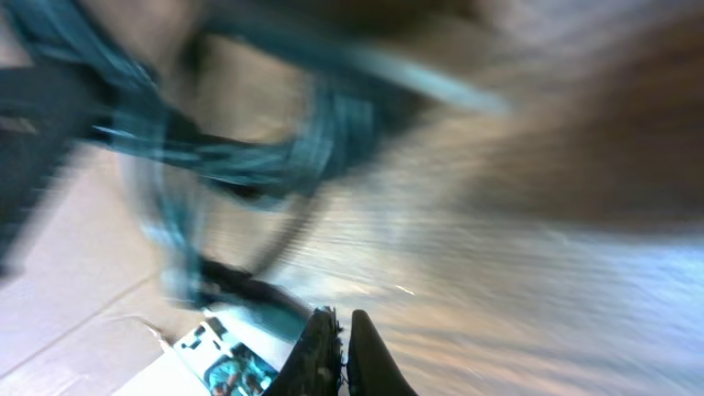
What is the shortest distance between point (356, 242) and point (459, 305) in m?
0.04

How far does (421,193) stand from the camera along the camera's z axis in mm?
100

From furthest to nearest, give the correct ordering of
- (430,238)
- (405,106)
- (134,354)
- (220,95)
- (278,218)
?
(134,354), (278,218), (220,95), (430,238), (405,106)

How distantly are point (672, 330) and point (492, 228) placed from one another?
1.56 inches

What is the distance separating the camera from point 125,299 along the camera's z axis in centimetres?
69.7

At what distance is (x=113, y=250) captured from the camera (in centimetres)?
68.9

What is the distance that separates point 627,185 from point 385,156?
0.06m

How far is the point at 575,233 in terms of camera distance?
0.244 feet

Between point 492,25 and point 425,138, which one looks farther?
point 425,138

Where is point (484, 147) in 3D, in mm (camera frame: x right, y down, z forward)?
(30, -11, 78)

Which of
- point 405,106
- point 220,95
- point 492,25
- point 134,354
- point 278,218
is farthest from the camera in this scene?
point 134,354

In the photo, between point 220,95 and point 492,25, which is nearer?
point 492,25

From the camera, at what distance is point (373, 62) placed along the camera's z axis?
0.282ft

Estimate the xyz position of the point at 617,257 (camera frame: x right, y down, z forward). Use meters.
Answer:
(0.054, 0.012, 0.071)

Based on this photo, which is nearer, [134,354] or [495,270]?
[495,270]

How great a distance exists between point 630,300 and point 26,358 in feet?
2.73

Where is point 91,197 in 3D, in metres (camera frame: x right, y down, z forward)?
(-0.485, 0.002, 0.666)

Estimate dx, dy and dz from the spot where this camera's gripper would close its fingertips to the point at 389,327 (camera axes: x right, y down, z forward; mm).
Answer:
(19, 26, 71)

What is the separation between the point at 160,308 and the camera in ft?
2.42

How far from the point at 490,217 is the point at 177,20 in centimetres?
14.0

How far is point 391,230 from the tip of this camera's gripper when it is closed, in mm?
38

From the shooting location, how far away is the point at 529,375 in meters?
0.11

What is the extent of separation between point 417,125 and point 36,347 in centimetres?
80.4

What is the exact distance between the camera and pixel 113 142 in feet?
0.35

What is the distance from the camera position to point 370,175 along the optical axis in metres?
0.11

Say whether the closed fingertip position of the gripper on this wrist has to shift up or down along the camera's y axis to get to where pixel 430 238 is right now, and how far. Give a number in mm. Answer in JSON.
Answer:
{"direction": "up", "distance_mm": 22}

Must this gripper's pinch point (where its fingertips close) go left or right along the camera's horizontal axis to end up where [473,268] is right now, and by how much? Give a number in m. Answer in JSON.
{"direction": "right", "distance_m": 0.036}
